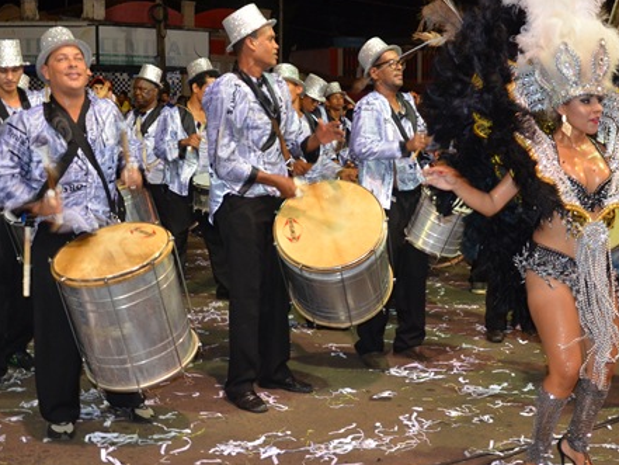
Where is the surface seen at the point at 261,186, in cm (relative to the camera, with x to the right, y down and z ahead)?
(-29, -28, 582)

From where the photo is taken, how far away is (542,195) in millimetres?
4221

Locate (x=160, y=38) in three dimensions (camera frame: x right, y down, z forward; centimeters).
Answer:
(-417, -545, 2681)

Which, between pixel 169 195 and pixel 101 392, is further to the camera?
pixel 169 195

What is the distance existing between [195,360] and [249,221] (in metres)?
1.65

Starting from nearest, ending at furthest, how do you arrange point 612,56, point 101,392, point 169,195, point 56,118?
point 612,56 → point 56,118 → point 101,392 → point 169,195

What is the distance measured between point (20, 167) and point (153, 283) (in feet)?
3.50

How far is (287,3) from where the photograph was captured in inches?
2331

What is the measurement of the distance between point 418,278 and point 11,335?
2.90 m

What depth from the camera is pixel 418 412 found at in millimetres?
5683

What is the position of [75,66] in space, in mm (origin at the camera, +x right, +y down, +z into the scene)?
(-1274, -902, 5219)

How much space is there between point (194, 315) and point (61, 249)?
3.58 metres

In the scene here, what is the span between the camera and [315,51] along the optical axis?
54.6m

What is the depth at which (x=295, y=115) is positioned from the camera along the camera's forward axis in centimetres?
609

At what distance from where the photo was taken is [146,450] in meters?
5.11

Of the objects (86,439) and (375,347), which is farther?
(375,347)

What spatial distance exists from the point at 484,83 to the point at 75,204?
237cm

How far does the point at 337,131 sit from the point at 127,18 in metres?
38.4

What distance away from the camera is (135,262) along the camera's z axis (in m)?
4.86

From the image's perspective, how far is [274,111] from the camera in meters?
5.88

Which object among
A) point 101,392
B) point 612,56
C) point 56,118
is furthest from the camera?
point 101,392

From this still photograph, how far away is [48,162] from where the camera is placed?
511 centimetres
